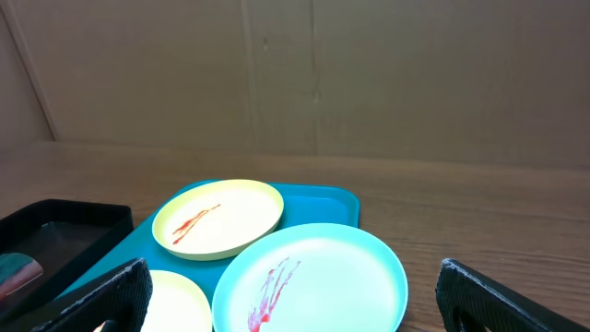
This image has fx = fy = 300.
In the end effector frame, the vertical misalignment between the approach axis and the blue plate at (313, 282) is 18cm down.
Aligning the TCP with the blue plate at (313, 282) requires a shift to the right.
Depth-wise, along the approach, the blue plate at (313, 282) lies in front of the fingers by 17cm.
